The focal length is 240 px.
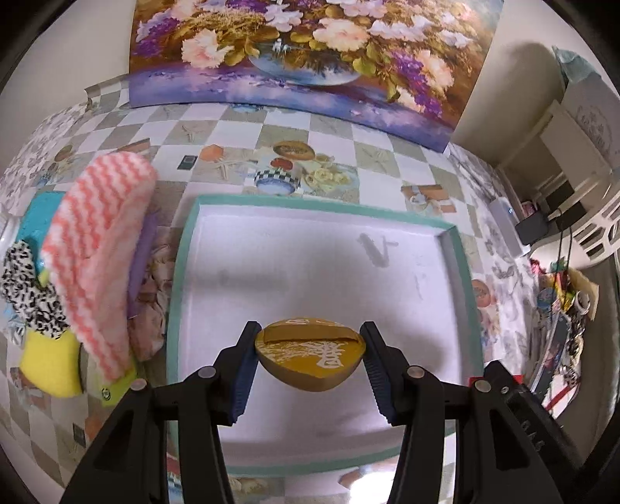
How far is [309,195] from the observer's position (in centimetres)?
25.2

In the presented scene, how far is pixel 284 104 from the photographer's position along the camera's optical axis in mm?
306

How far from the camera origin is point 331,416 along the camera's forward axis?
0.17 metres

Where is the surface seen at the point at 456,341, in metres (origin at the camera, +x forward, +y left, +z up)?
(0.221, -0.166, -0.084)

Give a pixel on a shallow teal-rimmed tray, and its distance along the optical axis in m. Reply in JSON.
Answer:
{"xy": [182, 271], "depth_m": 0.171}

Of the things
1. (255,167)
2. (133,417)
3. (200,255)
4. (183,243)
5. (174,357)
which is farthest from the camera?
(255,167)

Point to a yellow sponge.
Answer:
[50, 365]

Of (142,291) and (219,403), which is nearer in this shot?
(219,403)

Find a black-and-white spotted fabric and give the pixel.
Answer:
(27, 287)

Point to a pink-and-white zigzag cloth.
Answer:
[97,248]

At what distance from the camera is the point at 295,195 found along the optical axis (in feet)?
0.81

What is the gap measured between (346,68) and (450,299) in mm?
348

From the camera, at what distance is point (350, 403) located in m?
0.18

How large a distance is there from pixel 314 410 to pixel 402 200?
25.8cm

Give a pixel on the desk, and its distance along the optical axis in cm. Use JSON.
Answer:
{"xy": [240, 136], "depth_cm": 27.0}

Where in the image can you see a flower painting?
(310, 50)

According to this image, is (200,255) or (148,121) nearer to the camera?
(200,255)

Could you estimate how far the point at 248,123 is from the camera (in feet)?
0.93

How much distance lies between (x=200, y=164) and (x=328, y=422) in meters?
0.30

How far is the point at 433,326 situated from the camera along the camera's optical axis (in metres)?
0.22

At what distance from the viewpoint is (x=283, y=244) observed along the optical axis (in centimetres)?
22.1

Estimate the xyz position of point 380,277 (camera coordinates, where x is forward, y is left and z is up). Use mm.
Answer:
(230, -71, -10)

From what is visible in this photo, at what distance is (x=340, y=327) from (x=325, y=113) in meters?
0.34
